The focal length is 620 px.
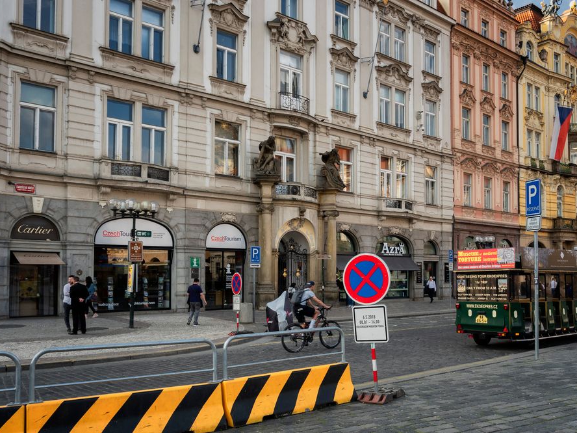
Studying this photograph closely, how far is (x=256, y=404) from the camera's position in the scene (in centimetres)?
822

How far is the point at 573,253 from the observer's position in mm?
18960

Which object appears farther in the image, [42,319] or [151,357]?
[42,319]

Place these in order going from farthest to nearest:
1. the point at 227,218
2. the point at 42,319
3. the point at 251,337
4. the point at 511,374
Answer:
the point at 227,218 > the point at 42,319 > the point at 511,374 > the point at 251,337

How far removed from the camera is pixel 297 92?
31.5 m

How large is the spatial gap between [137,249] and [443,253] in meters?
25.0

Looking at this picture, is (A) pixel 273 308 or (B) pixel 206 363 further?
(A) pixel 273 308

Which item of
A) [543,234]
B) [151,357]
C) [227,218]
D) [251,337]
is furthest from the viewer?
[543,234]

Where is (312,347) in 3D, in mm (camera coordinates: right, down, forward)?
(609, 3357, 15884)

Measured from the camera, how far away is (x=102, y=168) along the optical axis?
24007 millimetres

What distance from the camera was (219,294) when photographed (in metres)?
28.2

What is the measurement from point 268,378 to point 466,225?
3567 centimetres

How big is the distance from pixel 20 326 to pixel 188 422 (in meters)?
14.4

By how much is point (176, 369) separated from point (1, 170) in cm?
1246

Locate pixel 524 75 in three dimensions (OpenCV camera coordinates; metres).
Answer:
(18.58, -11.09, 48.63)

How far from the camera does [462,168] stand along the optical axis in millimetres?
41905

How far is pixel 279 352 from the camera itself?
1523cm

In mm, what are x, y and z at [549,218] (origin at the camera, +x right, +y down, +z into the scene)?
(21259, 186, 50214)

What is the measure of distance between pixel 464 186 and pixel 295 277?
17.3 metres

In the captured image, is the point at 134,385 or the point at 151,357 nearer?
the point at 134,385

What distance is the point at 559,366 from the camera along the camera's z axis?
12574 mm

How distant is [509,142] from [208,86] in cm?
2789

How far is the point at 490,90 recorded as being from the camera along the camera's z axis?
148 ft
